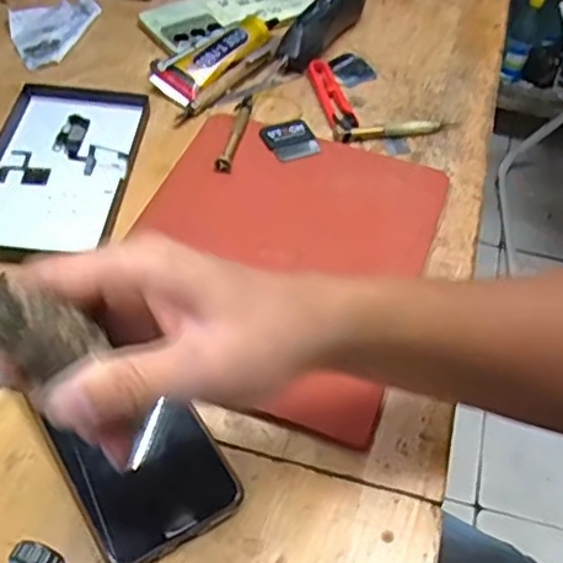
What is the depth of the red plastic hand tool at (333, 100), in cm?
60.7
